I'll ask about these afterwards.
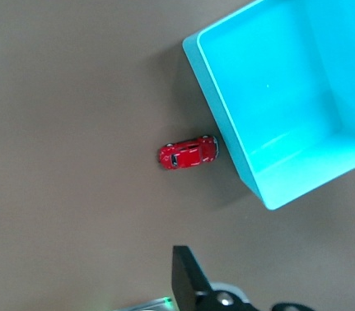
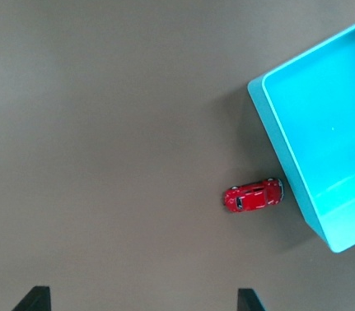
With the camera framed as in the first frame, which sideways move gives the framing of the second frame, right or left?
left
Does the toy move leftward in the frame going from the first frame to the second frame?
no
